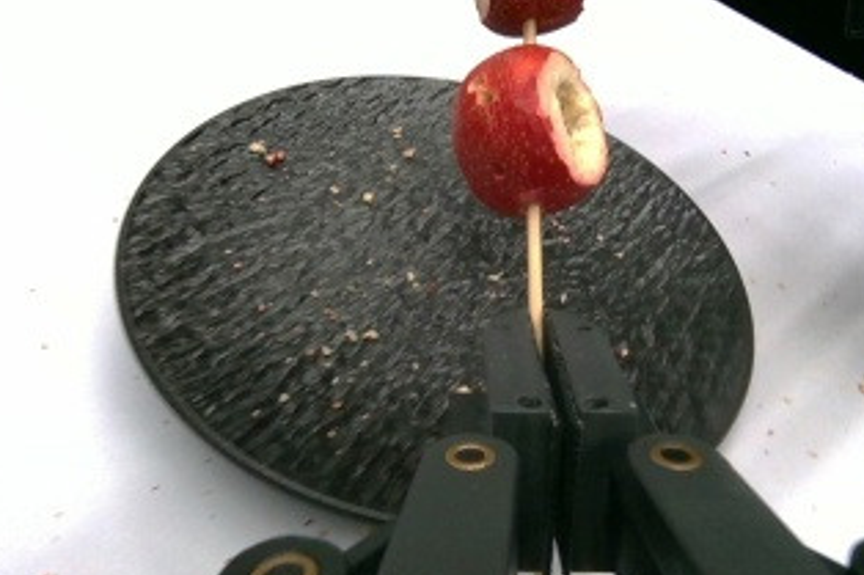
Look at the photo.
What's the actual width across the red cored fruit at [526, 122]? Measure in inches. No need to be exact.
1 inch or so.
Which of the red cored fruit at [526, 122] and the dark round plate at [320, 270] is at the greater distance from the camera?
The dark round plate is the farther one.
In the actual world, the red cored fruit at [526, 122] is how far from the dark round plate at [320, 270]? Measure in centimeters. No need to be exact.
The distance is about 12 centimeters.
